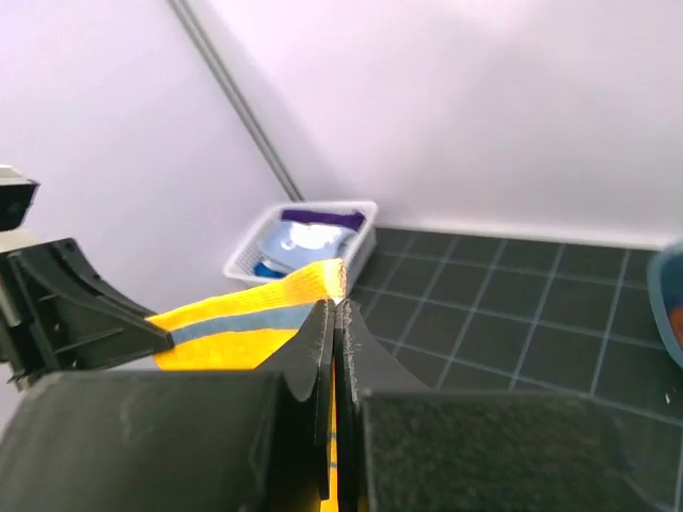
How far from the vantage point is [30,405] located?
32 mm

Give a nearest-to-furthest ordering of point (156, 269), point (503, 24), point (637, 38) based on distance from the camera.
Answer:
point (637, 38) → point (503, 24) → point (156, 269)

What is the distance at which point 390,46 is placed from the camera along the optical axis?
28.27 inches

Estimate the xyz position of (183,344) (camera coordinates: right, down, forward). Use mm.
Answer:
(-114, 63, 296)

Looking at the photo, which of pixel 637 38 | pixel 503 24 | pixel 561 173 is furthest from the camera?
pixel 561 173

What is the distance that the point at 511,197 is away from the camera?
0.82 metres

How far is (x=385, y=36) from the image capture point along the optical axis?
710mm

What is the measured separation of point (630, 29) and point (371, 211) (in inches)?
21.54

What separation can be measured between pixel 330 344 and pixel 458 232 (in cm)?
87.6

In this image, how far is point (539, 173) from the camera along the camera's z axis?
74.6 cm

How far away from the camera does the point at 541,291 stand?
737 millimetres

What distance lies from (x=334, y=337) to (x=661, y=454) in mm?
609

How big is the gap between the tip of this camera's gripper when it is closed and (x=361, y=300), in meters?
0.76

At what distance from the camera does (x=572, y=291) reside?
2.337 feet

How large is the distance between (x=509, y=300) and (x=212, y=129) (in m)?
0.75

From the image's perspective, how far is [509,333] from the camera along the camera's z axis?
0.71 m

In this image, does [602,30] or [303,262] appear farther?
[303,262]

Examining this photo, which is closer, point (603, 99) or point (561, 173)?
point (603, 99)

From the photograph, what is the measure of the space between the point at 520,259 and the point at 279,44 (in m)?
0.64

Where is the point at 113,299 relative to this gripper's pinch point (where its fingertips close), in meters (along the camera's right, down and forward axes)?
(-0.173, 0.015, 0.168)

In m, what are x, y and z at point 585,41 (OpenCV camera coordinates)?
(0.330, -0.292, 0.563)

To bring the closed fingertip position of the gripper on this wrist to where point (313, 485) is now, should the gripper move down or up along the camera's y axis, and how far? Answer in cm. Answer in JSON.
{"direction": "down", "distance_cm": 2.1}

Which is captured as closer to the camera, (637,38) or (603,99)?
(637,38)

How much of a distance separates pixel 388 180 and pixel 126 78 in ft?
1.91

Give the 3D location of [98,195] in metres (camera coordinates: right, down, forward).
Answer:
(-0.479, -0.117, 0.812)

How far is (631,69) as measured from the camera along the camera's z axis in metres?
0.56

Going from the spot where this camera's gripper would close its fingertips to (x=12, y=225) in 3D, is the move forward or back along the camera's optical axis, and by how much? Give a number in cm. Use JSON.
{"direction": "forward", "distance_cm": 15.7}
